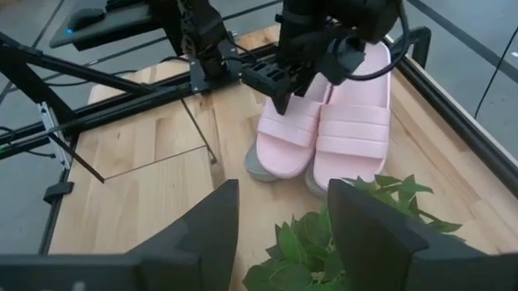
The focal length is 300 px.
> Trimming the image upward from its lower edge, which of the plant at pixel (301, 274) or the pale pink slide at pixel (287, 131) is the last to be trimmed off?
the pale pink slide
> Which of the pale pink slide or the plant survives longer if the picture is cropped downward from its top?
the plant
